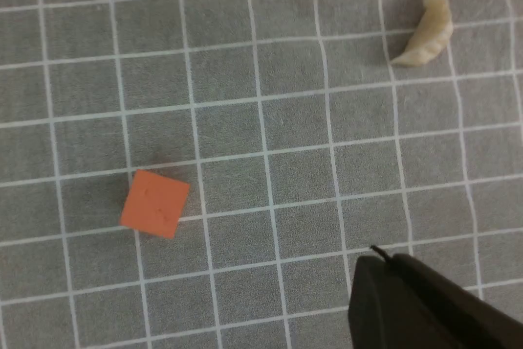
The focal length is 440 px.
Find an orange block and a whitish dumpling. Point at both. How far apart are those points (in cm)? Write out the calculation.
Orange block: pixel (154, 203), depth ≈ 27.7 cm
Whitish dumpling: pixel (427, 35), depth ≈ 31.7 cm
Offset across the image ≈ 22.4 cm
Depth offset = 31.7 − 27.7 = 4.0 cm
Total distance = √(offset across the image² + depth offset²) = √(22.4² + 4.0²) = 22.8 cm
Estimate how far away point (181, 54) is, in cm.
31.3
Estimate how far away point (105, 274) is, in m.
0.307
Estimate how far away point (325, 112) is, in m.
0.322
